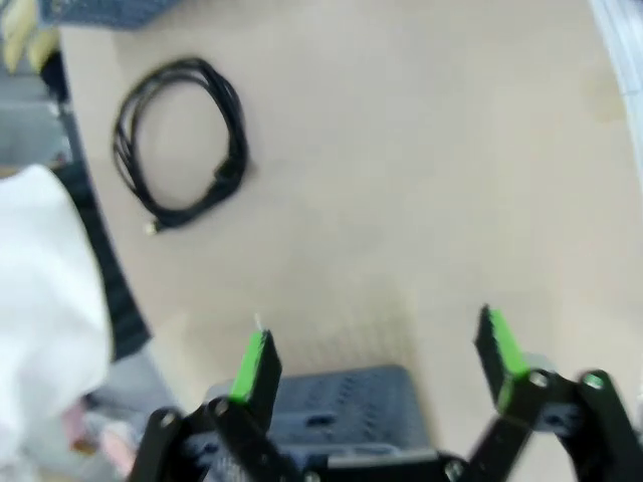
which farther the point at (48, 156) vs the point at (503, 79) = point at (48, 156)
nearest pick (the point at (580, 42), the point at (174, 249)) = point at (580, 42)
distance from the point at (206, 436) to the point at (48, 156) (meters) = 1.426
closest between the point at (508, 431) and the point at (390, 342) = point at (508, 431)
camera depth of the point at (206, 436) (meters) = 0.090
